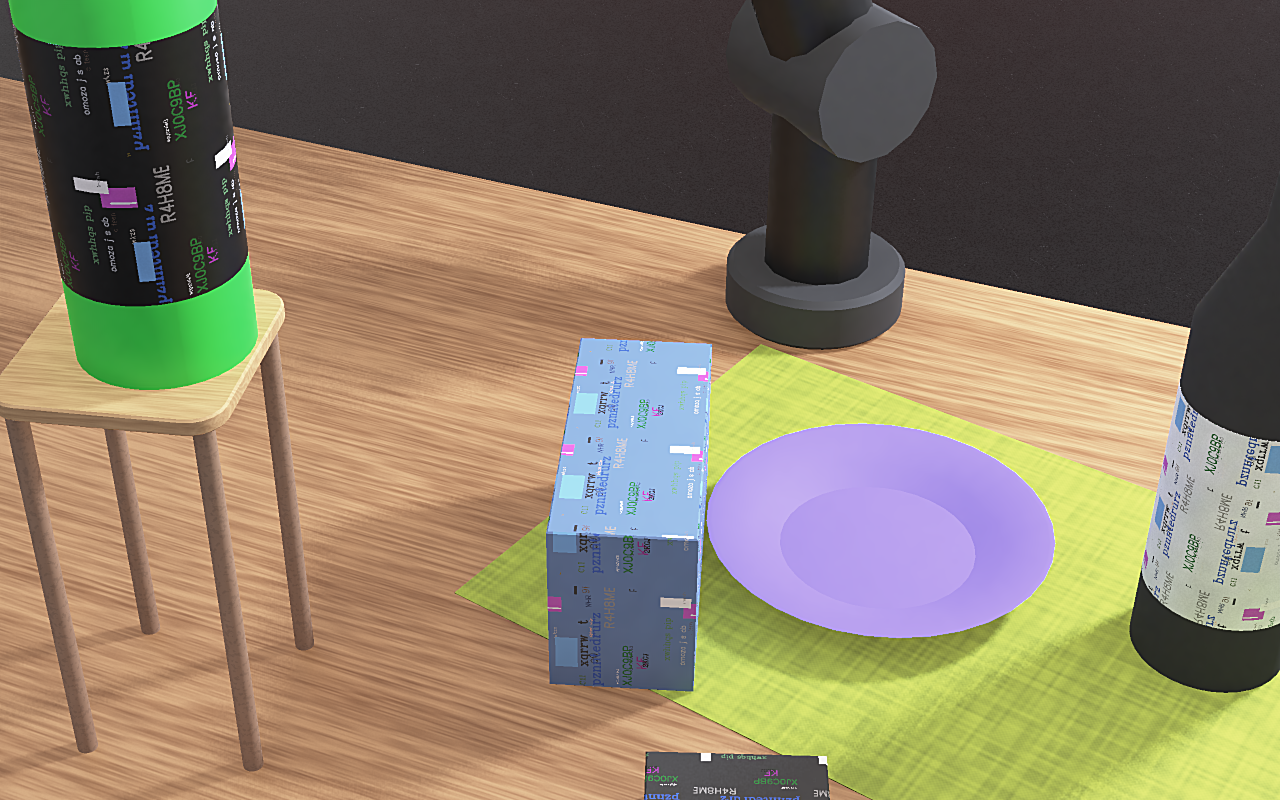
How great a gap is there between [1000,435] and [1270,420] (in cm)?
27.6

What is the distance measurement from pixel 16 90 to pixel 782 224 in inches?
26.44

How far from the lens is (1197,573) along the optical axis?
88.1cm

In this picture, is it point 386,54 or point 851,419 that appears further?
point 386,54

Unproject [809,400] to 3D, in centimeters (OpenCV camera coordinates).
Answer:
(10.1, 0.0, 112.0)

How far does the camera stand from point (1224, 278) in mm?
832

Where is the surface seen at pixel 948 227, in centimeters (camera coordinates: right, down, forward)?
(47.9, -26.8, 290.4)

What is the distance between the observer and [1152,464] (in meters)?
1.07

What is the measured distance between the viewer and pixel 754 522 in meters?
1.00

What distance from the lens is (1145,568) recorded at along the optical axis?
91.8cm

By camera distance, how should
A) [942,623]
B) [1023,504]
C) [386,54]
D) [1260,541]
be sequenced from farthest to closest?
1. [386,54]
2. [1023,504]
3. [942,623]
4. [1260,541]

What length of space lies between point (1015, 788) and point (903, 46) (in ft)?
1.44

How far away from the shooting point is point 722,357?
3.803 ft

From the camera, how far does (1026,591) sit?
945mm

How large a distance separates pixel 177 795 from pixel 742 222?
2.14 m

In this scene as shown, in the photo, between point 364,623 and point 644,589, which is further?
point 364,623

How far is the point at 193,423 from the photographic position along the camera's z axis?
74.8 cm
